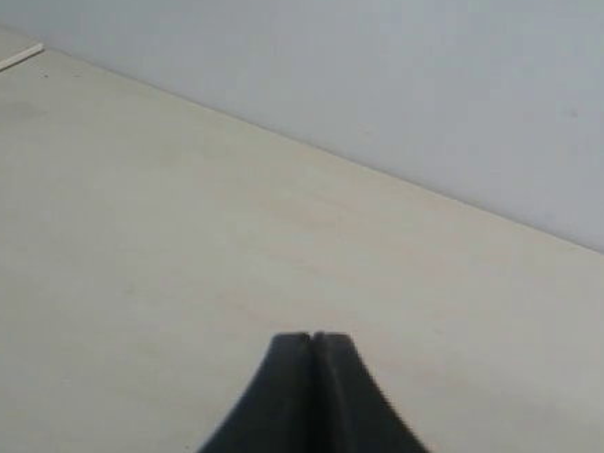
Weighing the point at (420, 110) against the point at (370, 295) for camera distance, the nearer is the point at (370, 295).
The estimated depth of the point at (50, 238) from the camera is 48.1 cm.
The point at (336, 44) has a depth from the camera of 65.1 cm.
The distance of the point at (336, 44) from the point at (420, 110) is about 10.5 cm.
Along the camera's viewing axis, the point at (346, 438) is 8.3 cm out.
Judging by eye, the point at (490, 379) is 48.5 cm from the camera.
The camera depth at the point at (601, 405) is 49.5 cm.
